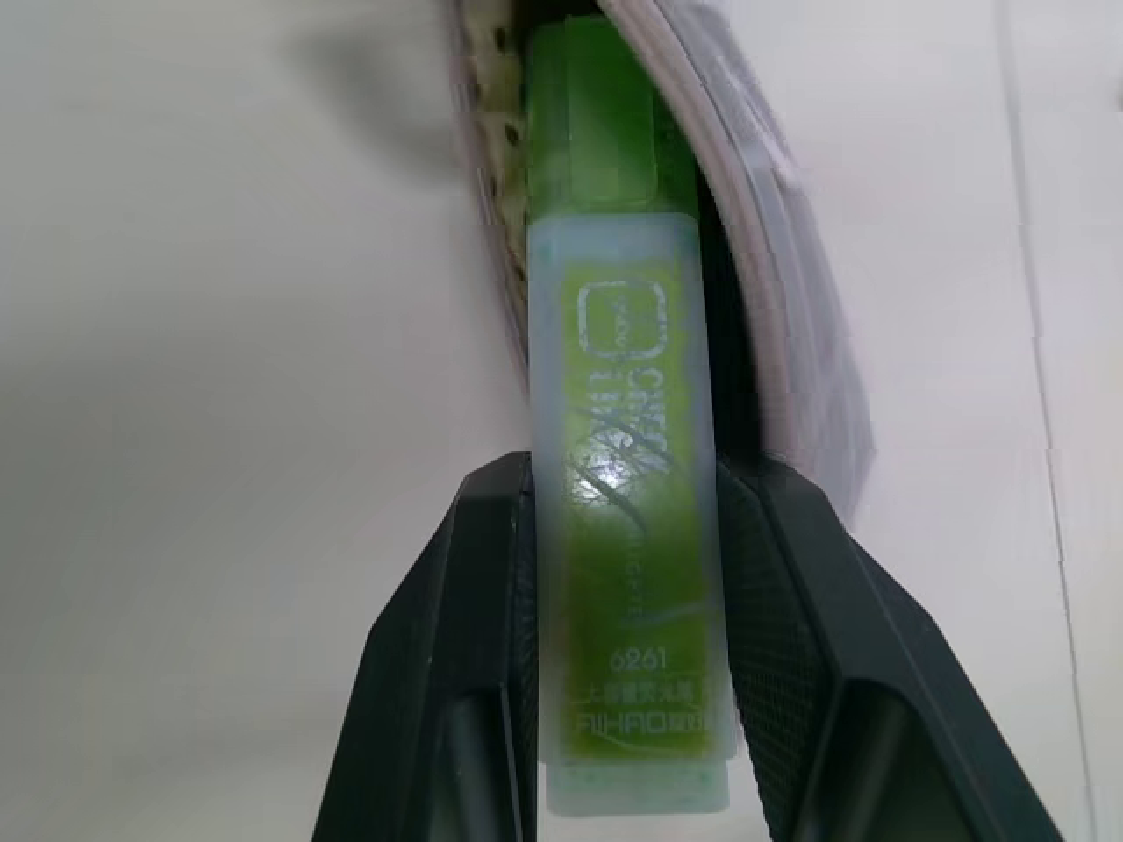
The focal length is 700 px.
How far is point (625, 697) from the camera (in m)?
0.083
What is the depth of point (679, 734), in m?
0.083
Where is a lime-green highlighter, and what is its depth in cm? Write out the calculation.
Pixel: (637, 702)
Edge pixels: (533, 418), (708, 413)
Size in pixels = √((708 − 533)² + (418 − 413)²) = 175 px
Physical size ≈ 2.1 cm
Depth = focal length × physical size / size in pixels = 700 × 2.1 / 175 = 8.4 cm
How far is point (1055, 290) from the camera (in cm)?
27.6
